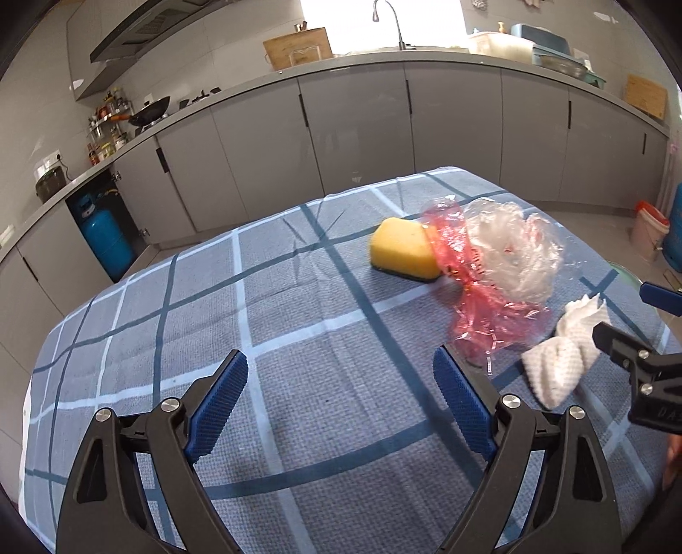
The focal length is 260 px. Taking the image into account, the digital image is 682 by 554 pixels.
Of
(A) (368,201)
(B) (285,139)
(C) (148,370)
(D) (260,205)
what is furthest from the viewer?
(D) (260,205)

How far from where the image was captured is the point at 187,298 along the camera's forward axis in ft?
0.889

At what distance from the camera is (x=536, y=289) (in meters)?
0.153

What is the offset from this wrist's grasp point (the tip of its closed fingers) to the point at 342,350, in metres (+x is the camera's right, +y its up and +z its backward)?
(0.003, -0.018, -0.061)

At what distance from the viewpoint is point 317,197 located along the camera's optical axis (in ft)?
3.983

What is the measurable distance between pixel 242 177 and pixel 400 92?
0.824 m

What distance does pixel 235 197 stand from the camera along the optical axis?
1240mm

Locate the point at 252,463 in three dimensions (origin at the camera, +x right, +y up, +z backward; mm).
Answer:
(-56, -118, -134)

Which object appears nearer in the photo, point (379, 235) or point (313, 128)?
point (379, 235)

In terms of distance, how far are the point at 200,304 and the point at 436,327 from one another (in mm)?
235

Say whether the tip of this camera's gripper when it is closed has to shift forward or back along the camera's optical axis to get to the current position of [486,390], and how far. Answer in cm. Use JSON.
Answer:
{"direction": "back", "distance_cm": 5.7}

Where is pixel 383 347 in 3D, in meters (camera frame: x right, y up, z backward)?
(0.033, -0.050, -0.188)

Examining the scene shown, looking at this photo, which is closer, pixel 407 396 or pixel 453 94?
pixel 407 396

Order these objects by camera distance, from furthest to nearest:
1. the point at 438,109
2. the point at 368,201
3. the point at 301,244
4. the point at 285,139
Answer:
the point at 285,139 > the point at 438,109 > the point at 368,201 > the point at 301,244

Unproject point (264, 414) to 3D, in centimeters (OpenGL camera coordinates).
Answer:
(-5.0, -9.3, -16.0)

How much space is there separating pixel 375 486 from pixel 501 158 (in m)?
1.288

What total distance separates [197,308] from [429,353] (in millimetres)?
233

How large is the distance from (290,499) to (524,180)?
4.658ft

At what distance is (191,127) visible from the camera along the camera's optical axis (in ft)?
3.195

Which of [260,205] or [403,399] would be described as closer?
[403,399]

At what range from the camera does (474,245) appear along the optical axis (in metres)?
0.185

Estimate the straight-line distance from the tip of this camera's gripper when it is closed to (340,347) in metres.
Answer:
0.064

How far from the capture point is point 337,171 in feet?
3.643

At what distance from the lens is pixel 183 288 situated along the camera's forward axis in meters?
0.286

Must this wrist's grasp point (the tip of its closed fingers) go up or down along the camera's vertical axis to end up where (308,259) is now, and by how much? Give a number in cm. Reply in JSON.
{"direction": "up", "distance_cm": 5.6}

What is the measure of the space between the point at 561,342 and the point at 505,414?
0.402 ft

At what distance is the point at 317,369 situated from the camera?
182 millimetres
